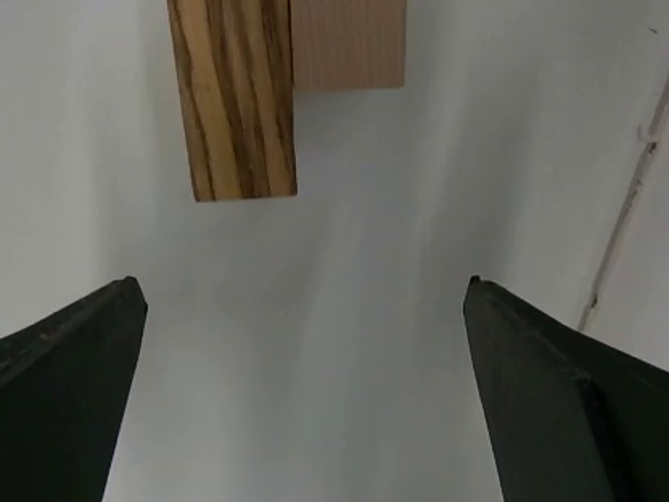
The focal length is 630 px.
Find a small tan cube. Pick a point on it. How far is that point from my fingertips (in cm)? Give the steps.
Where the fingertips would meet: at (300, 294), depth ≈ 14.9 cm
Small tan cube: at (346, 5), depth ≈ 15.6 cm
Ahead = object depth − fingertip depth = 15.6 − 14.9 = 0.7 cm
Right of the fingertips ≈ 1.1 cm
Down from the fingertips ≈ -7.1 cm
Total distance = √(ahead² + right² + down²) = √(0.7² + 1.1² + (-7.1)²) = 7.2 cm
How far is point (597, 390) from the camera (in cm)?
8.2
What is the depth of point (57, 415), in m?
0.105
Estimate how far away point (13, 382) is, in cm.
9.1
